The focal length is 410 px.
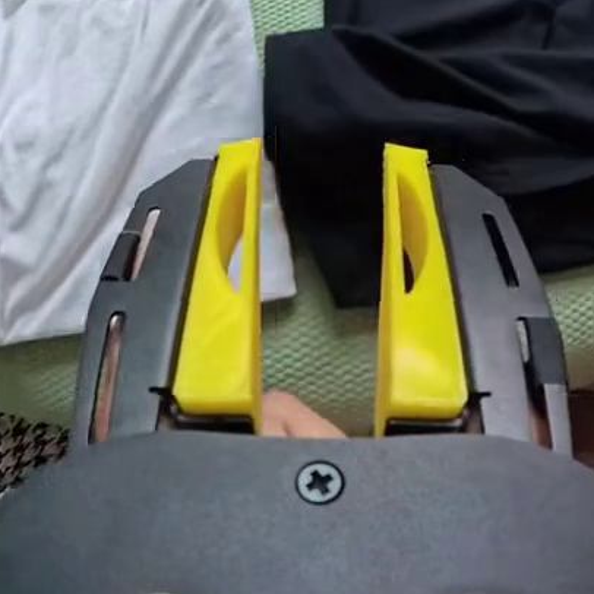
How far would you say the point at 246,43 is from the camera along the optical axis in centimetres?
25.9

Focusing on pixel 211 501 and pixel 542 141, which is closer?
pixel 211 501

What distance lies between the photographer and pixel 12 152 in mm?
261

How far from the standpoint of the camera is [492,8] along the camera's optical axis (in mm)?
271

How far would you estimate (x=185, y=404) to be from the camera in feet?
0.237

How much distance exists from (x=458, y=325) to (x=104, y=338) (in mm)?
68

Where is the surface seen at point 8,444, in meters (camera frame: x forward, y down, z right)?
(0.415, 0.195, -0.333)

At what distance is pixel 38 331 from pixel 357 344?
0.238 m

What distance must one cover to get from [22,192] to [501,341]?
1.051ft

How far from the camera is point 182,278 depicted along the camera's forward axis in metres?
0.084

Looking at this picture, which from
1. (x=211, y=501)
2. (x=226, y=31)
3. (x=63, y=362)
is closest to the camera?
(x=211, y=501)

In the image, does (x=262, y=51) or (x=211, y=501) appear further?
(x=262, y=51)

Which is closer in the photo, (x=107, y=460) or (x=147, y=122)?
(x=107, y=460)

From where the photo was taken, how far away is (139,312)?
80mm

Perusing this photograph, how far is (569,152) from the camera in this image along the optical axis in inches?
10.38

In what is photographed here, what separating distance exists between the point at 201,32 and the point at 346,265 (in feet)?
0.671

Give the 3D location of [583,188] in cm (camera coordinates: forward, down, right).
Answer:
(25.9, -7.0, 21.9)

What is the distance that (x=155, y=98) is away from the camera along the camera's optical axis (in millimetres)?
266

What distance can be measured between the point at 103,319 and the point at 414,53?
0.906 ft

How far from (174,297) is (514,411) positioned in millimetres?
67

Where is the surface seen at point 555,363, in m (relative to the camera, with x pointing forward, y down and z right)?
(0.071, 0.016, 0.049)

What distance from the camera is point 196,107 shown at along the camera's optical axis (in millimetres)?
268

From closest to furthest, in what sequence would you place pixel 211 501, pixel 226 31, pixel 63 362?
pixel 211 501, pixel 226 31, pixel 63 362
